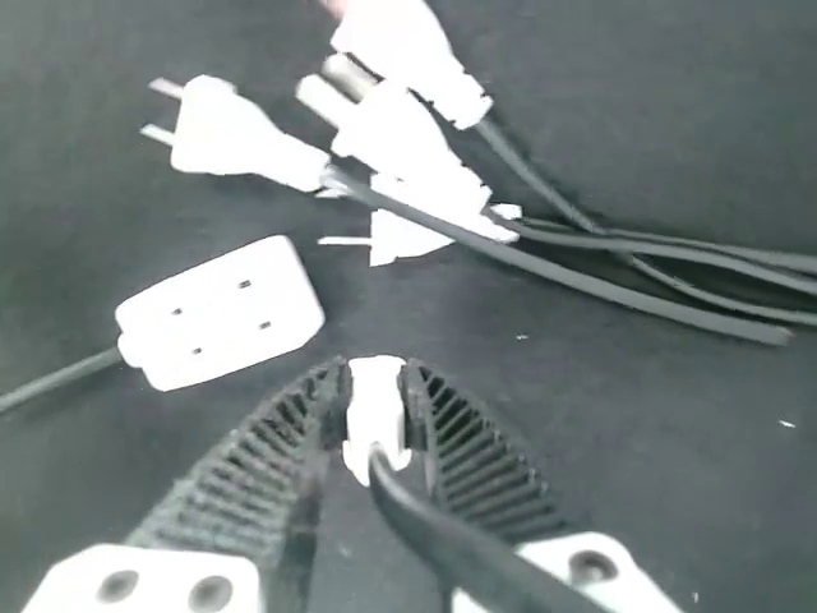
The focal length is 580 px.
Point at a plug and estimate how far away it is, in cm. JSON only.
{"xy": [373, 409], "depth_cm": 12.0}
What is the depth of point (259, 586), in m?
0.073
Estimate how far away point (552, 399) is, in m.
0.169
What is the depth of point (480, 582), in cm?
7.5
